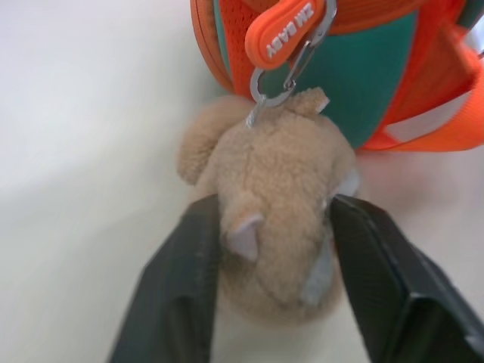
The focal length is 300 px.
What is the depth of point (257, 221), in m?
0.08
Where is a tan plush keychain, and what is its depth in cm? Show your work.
Position in the image: (272, 204)
Edges: (262, 113), (281, 321)
Span in pixels = √((281 - 262)² + (321 - 113)²) = 209 px
Real span ≈ 6.4 cm
Distance = focal length · real span / span in pixels = 300 · 6.4 / 209 = 9.2 cm
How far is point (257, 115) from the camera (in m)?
0.10
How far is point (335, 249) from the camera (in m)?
0.09
